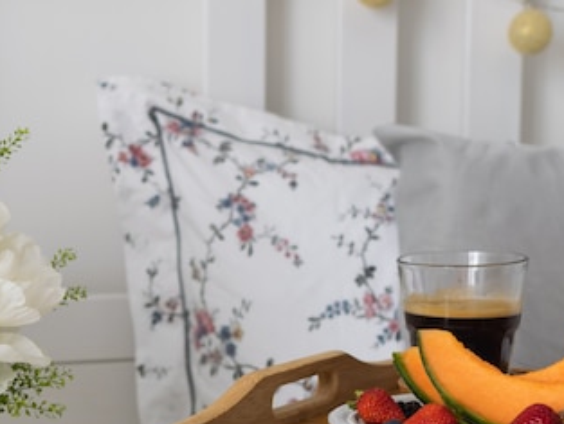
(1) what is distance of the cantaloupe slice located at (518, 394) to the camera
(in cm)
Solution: 168.0 centimeters.
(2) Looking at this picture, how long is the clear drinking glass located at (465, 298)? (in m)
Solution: 0.101 meters.
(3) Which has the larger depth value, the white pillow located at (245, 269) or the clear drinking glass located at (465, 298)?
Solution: The white pillow.
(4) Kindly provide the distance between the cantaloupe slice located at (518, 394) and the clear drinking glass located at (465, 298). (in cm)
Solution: 13.5 centimeters.
